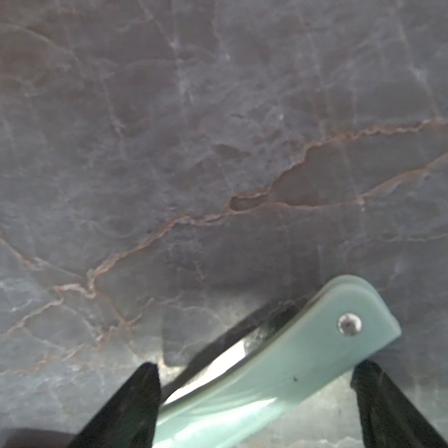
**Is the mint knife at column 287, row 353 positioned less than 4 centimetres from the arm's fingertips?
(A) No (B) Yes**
(B) Yes

